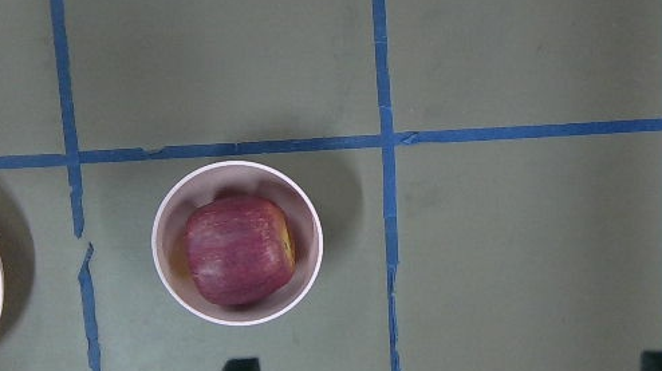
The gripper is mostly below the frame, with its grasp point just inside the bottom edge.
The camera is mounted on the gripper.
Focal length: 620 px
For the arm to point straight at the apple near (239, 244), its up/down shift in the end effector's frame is 4cm down.
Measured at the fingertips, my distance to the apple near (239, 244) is 30cm.
